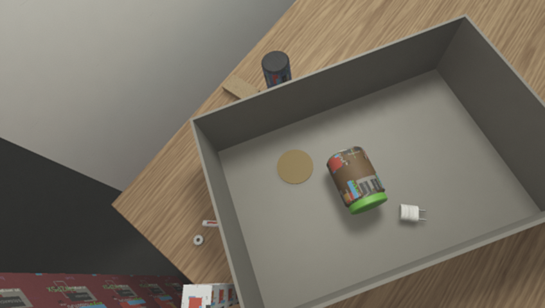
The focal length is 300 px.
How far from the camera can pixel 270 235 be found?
0.663m

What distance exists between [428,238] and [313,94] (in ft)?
1.266

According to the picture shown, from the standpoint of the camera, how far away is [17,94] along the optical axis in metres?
0.631

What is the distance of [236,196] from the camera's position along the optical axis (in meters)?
0.708

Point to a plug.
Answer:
(409, 213)

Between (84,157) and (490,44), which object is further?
(84,157)

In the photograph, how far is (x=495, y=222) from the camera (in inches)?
24.07

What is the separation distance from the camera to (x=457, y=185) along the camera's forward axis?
649mm

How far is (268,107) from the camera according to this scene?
659mm

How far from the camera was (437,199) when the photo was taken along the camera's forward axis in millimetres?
643

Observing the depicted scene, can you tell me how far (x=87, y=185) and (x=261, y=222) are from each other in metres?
1.329

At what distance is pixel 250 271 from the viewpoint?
60.8 centimetres

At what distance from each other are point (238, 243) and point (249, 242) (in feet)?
0.237

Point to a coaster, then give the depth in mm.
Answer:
(295, 167), 711 mm

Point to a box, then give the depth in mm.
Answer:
(239, 88), 800 mm

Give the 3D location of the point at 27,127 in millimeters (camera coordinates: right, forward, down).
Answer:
(-554, 684, -60)

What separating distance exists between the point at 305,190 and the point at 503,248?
40.4 centimetres

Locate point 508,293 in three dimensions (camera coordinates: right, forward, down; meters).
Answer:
(0.441, 0.566, 0.262)

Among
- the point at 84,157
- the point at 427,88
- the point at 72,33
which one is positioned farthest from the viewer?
the point at 84,157

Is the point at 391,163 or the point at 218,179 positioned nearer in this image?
the point at 218,179
